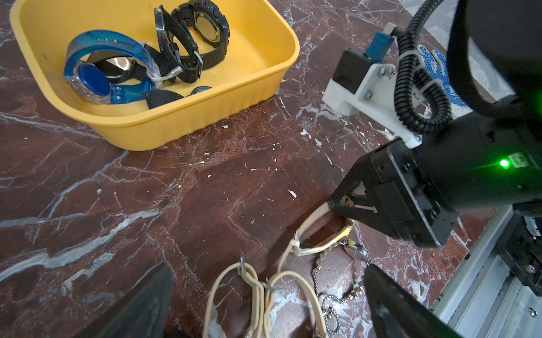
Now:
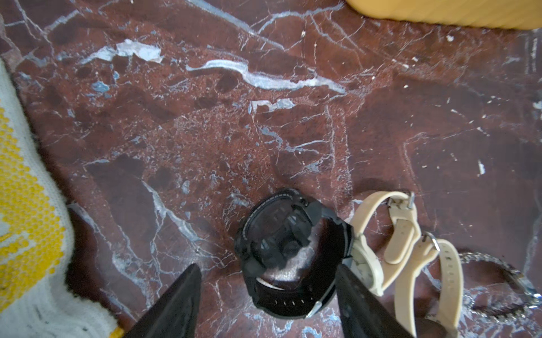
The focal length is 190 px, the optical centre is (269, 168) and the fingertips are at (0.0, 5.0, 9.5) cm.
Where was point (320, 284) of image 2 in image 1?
out of view
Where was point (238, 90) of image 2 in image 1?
[42, 282]
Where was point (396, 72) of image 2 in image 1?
[197, 171]
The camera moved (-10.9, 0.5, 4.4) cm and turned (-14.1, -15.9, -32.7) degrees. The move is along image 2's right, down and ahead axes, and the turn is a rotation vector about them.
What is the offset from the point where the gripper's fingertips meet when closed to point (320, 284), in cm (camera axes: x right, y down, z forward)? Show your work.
Match in image 1: out of view, so can't triangulate
Depth ≈ 13.2 cm
Right of the camera ≈ 3.5 cm
Down from the camera ≈ 7.6 cm
From the fingertips = (right, down, depth) - fingertips = (3.5, 7.6, 13.2) - (0.0, 5.0, 9.5) = (3.5, 2.6, 3.7) cm
Between the fingers? no
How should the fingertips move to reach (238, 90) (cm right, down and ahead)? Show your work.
Match in image 1: (42, 282)
Lens distortion: small
With the camera's turn undone = (42, 282) rotated by (14.1, 15.9, 32.7) degrees = (136, 121)
Parallax in x = 136 - 238 = -102 px
Pixels from centre = 136 - 269 = -133 px
Depth = (focal length × move right - pixels from centre × move ahead) / parallax = (190 × (-10.9) - (-133) × 4.4) / (-102) = (-2071 - (-585.2)) / (-102) = -1485.8 / (-102) = 14.6 cm
Right of the camera ≈ -2.4 cm
Down from the camera ≈ -5.6 cm
From the fingertips = (right, down, depth) - fingertips = (-2.4, -5.6, 14.6) - (0.0, 5.0, 9.5) = (-2.4, -10.6, 5.1) cm
Between the fingers? no
